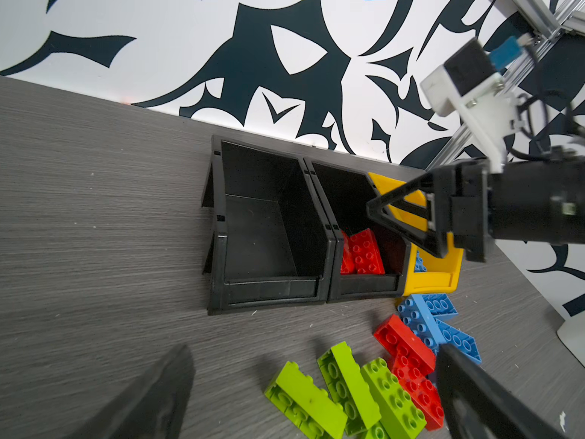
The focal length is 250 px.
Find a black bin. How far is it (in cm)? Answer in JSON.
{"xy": [270, 255], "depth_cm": 32.3}
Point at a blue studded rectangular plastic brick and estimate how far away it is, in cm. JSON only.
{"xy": [468, 344], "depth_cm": 32.3}
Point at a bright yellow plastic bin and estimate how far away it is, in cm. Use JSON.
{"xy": [438, 279], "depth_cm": 37.5}
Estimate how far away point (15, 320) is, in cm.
18.5
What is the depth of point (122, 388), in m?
0.185
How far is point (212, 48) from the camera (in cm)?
43.0
